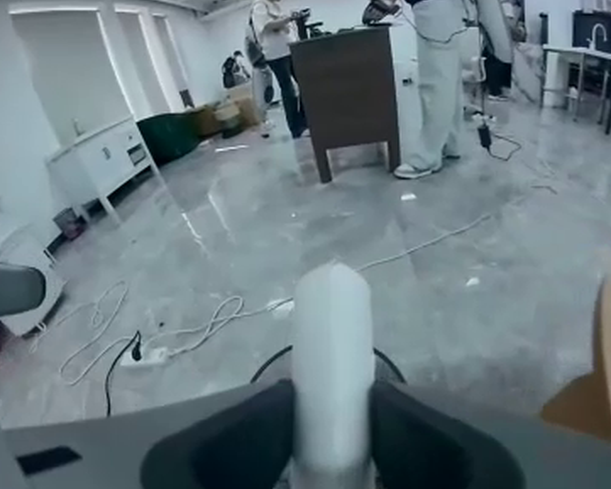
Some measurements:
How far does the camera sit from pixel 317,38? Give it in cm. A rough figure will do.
99 cm
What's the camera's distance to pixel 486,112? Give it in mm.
2139 mm
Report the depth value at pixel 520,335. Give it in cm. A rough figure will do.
50 cm
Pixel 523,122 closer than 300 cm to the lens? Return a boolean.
true
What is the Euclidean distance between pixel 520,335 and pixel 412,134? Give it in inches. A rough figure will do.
71 in
